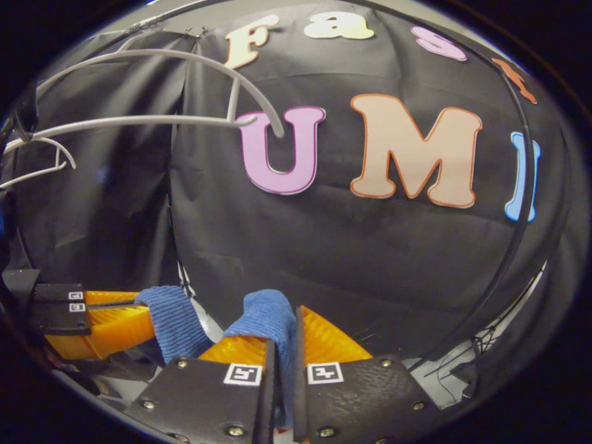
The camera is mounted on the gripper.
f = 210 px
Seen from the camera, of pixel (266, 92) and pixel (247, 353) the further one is pixel (266, 92).
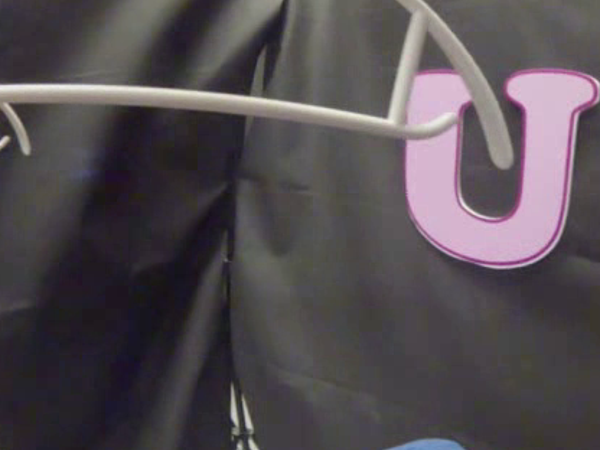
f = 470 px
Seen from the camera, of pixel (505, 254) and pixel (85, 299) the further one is pixel (85, 299).
